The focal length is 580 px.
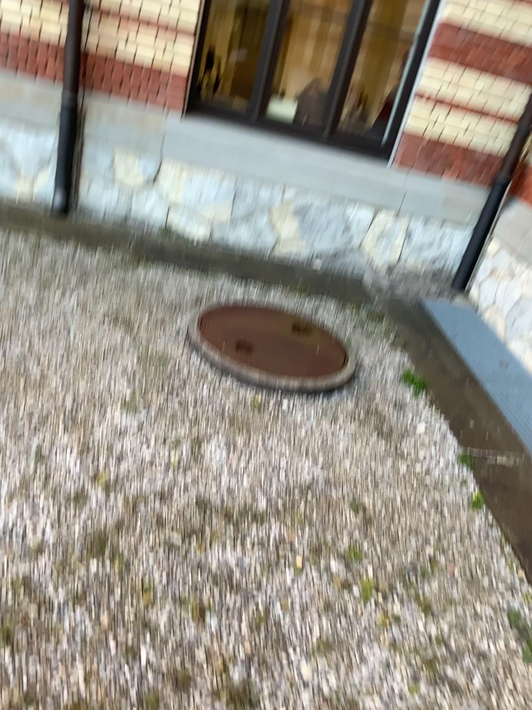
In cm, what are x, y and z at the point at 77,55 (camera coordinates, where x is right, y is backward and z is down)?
(-130, -407, -203)

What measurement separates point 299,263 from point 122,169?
1559mm

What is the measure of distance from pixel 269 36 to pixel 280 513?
12.0 feet

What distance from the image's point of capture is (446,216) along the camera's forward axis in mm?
4754

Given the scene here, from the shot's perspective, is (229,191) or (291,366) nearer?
(291,366)

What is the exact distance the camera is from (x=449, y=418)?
10.3 ft

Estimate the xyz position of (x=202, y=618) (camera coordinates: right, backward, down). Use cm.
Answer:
(-19, -174, 81)

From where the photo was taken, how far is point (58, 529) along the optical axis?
1913mm

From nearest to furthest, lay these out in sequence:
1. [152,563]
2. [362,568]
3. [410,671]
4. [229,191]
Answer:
[410,671]
[152,563]
[362,568]
[229,191]

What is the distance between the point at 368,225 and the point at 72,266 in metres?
2.35

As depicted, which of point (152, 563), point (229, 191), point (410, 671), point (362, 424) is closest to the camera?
point (410, 671)

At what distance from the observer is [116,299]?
3543 millimetres

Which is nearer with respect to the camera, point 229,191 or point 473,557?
point 473,557

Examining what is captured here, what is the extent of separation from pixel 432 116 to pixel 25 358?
347 centimetres

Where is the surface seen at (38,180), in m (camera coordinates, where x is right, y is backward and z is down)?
(-1.70, -4.41, -1.26)

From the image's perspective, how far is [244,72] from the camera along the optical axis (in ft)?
14.8

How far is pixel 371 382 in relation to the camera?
334 cm

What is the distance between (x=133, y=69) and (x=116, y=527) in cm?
342

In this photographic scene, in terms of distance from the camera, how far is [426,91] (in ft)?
14.5

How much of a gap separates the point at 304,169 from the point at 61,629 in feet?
12.3

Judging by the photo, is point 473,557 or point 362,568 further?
point 473,557

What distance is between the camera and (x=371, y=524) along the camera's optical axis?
2.27 m

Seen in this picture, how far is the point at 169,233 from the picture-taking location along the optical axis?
4.61m
